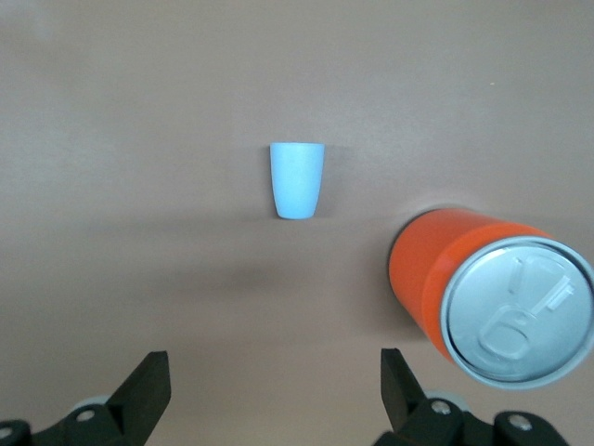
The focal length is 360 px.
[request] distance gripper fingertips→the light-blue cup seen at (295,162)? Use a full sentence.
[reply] The light-blue cup seen at (295,162) lies roughly 34.1 cm from the fingertips.
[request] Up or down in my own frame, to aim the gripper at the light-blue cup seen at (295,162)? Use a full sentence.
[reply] In the tool frame, the vertical direction toward the light-blue cup seen at (295,162) is up.
